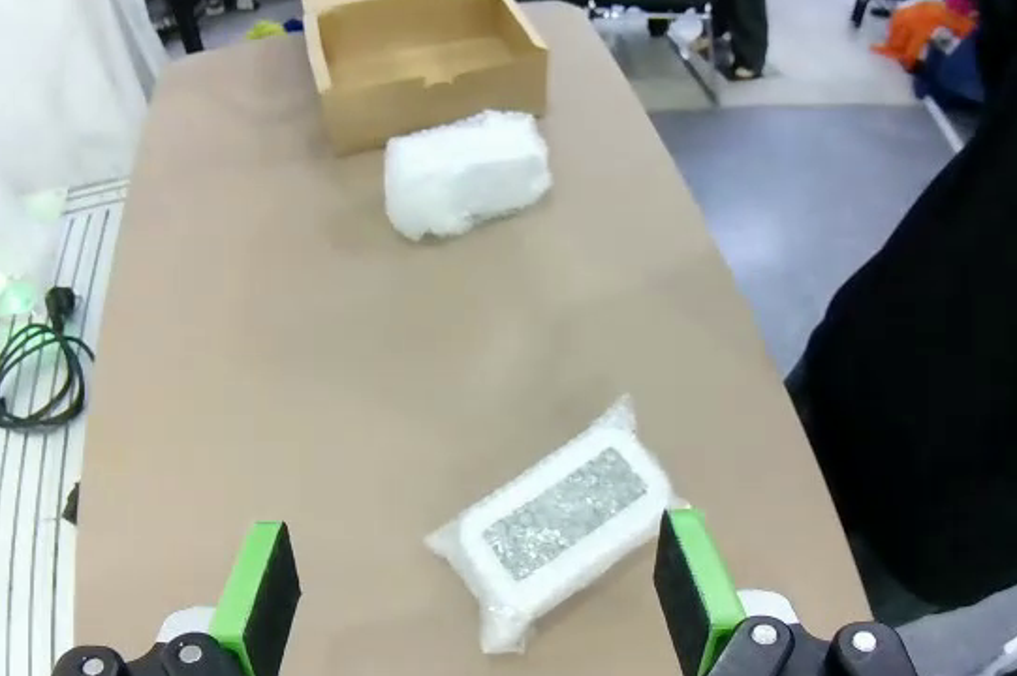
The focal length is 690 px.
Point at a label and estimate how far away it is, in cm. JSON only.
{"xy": [555, 524], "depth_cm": 42.4}
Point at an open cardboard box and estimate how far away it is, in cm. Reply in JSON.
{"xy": [422, 53], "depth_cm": 81.7}
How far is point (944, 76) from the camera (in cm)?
210.6
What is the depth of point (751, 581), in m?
0.445
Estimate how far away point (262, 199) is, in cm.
67.8
